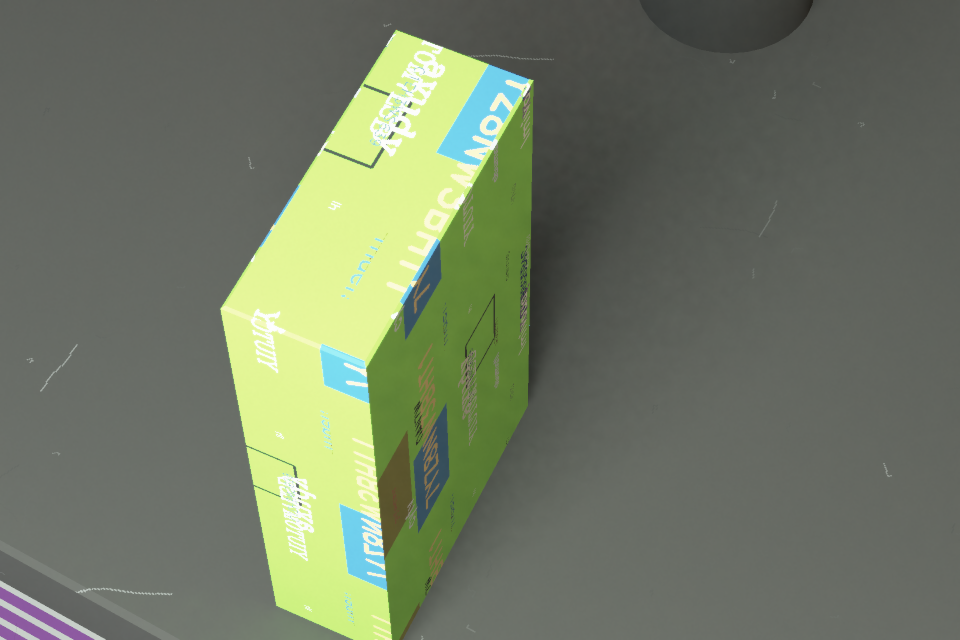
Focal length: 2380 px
Distance of the box seen at (388, 336) from the lens? 53.9 cm
Tell me how far into the scene the surface at (96, 541) sits, measured from the camera. 68.6 cm
The box seen at (388, 336) from the surface at (474, 365), distance? 9.0 cm
How much farther into the scene does the surface at (476, 494) lie than the surface at (370, 491)? 10.4 cm
Give me the depth of the surface at (474, 365). 62.6 cm
